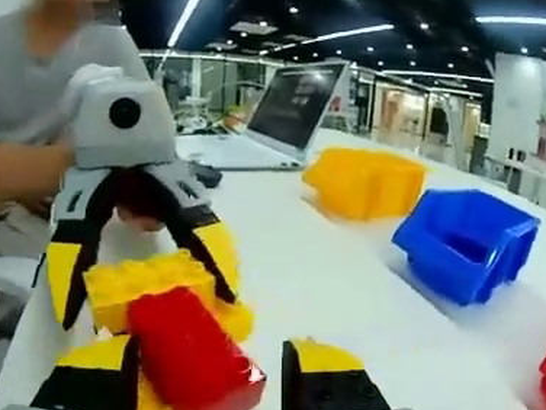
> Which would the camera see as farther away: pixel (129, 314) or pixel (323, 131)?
pixel (323, 131)
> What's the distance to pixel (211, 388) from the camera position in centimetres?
~9.3cm
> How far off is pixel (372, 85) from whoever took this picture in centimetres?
~511.8cm
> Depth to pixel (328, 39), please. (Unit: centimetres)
~515.6cm
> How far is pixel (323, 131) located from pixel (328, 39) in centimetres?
~462.0cm
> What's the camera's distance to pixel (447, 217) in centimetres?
~32.1cm
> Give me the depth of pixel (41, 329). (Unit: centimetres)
~14.8cm
